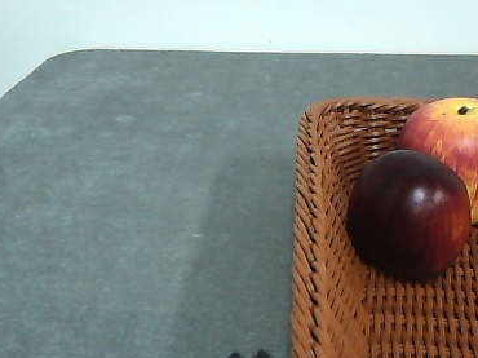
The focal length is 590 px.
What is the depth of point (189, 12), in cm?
67.3
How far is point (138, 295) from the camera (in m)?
0.32
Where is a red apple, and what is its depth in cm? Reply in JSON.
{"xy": [468, 133], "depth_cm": 32.6}
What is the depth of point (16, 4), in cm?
68.2
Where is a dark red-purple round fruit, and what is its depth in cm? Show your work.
Position in the image: (408, 215)
Endpoints: (353, 187), (465, 240)
Size in pixels = √((465 - 353)² + (240 - 187)²) = 124 px
Real size ≈ 6.3 cm
Depth = focal length × real size / size in pixels = 590 × 6.3 / 124 = 30.0 cm
